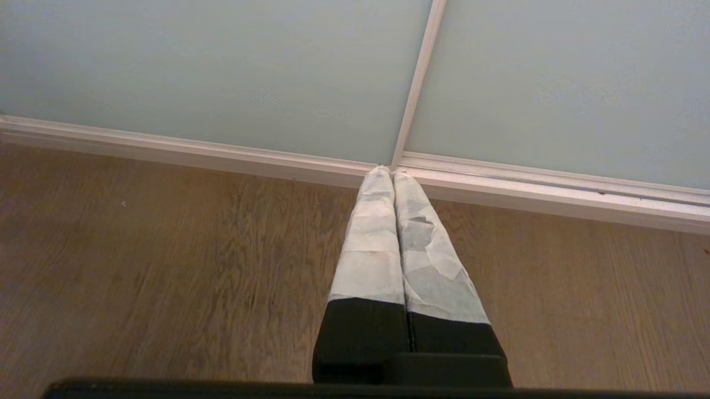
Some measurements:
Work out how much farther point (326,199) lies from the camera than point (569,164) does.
Just about 134 mm.
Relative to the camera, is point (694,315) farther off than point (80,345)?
yes
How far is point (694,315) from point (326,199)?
Close to 777 mm.
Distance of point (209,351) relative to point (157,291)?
I'd say 152 mm.
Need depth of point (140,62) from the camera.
About 540 mm from the camera.
